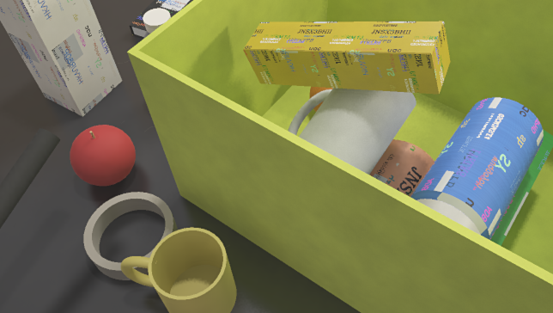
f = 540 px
Question: Which lies at a shorter distance from the camera: the box at x=351, y=55 or the mug at x=188, y=275?
Answer: box

Question: What is the distance between the camera and the point at x=395, y=160, in centimeters? Roughly is fine. Digits only.
Answer: 53

Question: Depth to the point at x=101, y=78, please. Give it in centimeters. Roughly is fine. Digits only.
Answer: 70

Question: Need depth of the point at x=65, y=49 from the camera. Give it in centimeters. Roughly is fine. Digits only.
Answer: 63

Question: How far is the point at x=27, y=211 from where the picture was taken, in centimeters? Roughly is fine. Digits only.
Answer: 62

